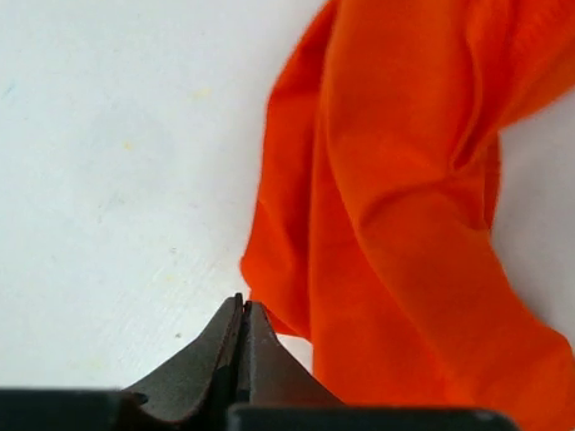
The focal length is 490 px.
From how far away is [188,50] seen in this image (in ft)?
1.263

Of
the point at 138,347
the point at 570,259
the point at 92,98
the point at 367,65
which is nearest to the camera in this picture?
the point at 367,65

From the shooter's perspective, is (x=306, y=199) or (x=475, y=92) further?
(x=306, y=199)

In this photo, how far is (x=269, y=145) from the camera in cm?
34.2

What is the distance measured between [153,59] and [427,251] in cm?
25.6

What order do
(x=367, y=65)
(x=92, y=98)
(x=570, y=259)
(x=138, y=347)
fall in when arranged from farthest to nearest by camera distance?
(x=92, y=98) → (x=138, y=347) → (x=570, y=259) → (x=367, y=65)

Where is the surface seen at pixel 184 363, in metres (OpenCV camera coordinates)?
(-0.020, 0.028, 0.091)

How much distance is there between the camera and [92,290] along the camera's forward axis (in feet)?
1.229

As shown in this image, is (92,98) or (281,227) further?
(92,98)

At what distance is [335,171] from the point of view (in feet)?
1.007

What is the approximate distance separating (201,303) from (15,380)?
0.171m

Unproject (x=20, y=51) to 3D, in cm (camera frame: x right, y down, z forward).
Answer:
(-22.5, -13.8, 41.1)

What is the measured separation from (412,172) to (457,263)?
60 mm

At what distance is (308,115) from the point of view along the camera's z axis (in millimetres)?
341

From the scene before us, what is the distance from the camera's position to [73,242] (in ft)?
1.254

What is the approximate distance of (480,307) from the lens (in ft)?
0.943

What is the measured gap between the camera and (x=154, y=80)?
38.7 centimetres

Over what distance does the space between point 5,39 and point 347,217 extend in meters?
0.331

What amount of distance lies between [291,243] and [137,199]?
0.133 m

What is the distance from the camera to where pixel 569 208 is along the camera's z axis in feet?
1.071

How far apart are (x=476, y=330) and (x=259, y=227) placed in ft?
0.498

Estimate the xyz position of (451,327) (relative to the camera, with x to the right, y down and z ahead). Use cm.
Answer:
(9.6, 6.6, 28.8)
